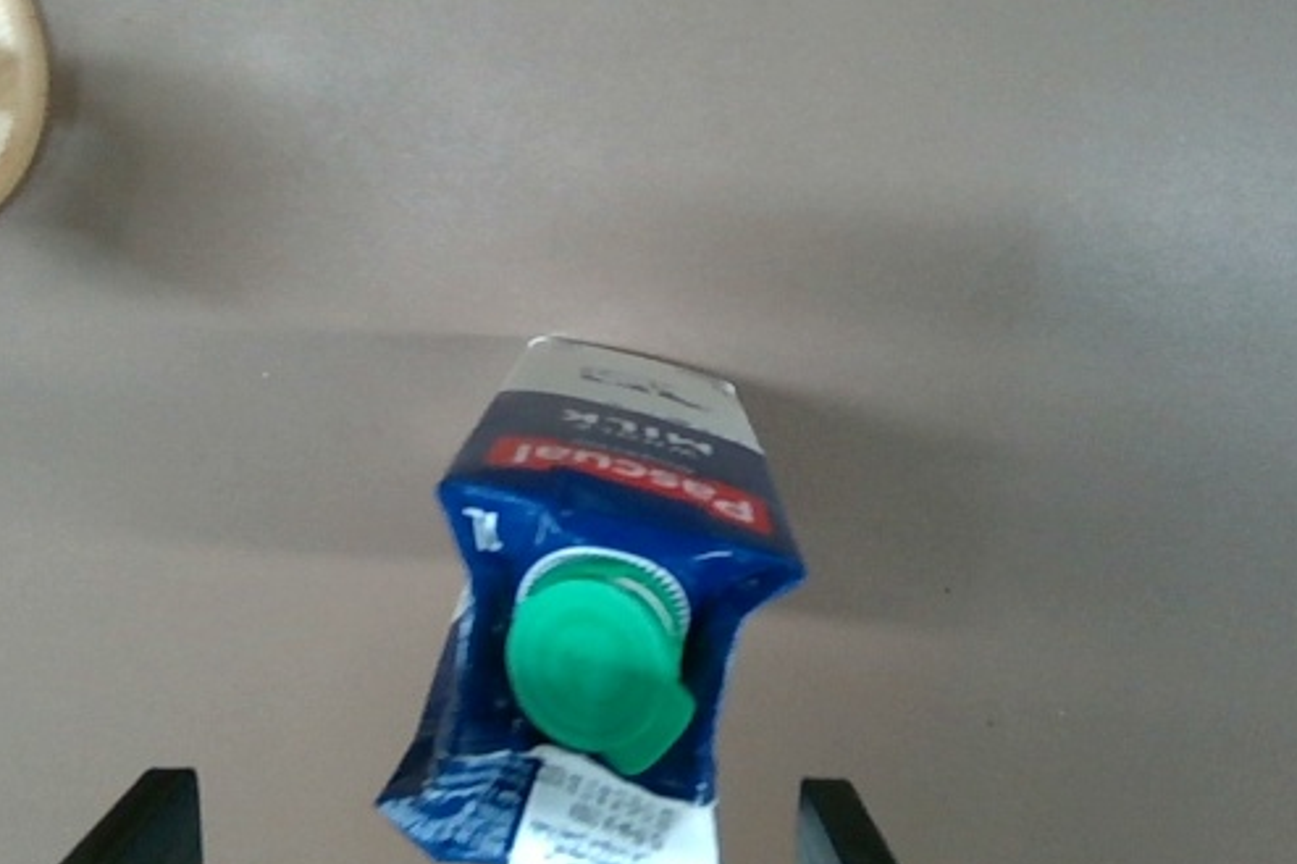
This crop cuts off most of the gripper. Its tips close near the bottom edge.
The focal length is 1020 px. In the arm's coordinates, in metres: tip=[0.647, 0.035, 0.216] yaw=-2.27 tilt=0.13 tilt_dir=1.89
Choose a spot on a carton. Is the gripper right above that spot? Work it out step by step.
Carton: pixel (594, 644)
Spot straight below the gripper: (516, 765)
Error right in the image: about 0.015 m
Error up in the image: about 0.026 m
Image right, in the arm's axes = (cos(yaw), sin(yaw)) = (cos(-2.27), sin(-2.27)) = (-0.644, -0.765)
Image up, in the arm's axes = (-sin(yaw), cos(yaw)) = (0.765, -0.644)
Move = error right * image right + error up * image up = 0.015 * (-0.644, -0.765) + 0.026 * (0.765, -0.644) = (0.010, -0.028) m
Target = tip + move = (0.647, 0.035) + (0.010, -0.028) = (0.657, 0.007) m
Length of the move = sqrt(0.010^2 + (-0.028)^2) = 0.030 m
Lined up (within 0.02 m)? 0.030 >= 0.02, so no
